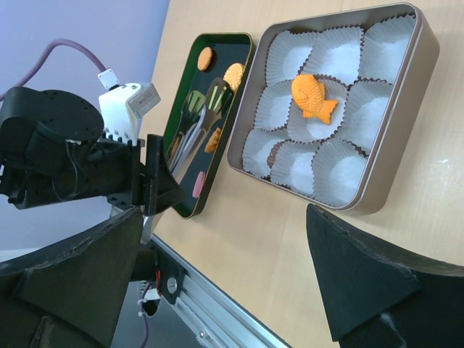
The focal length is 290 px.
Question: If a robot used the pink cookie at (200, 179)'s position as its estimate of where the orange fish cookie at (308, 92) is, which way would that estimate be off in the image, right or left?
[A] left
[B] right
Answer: [A]

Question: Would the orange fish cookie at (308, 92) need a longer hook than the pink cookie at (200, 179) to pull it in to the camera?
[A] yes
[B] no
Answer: [B]

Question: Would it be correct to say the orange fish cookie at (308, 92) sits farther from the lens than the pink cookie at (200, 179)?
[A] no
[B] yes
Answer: [A]

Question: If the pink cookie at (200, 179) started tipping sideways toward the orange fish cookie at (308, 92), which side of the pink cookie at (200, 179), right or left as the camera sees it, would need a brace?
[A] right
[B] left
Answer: [A]

